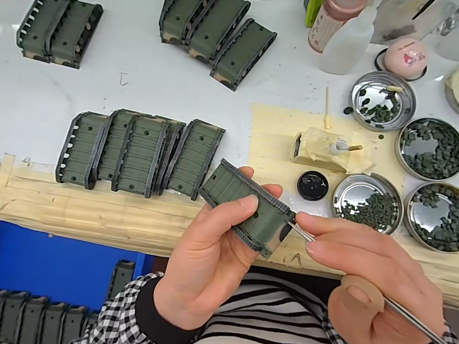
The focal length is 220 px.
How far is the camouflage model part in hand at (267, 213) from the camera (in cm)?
19.4
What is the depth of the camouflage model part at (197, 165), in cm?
27.1
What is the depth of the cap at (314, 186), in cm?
26.6
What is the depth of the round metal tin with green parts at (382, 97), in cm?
28.0
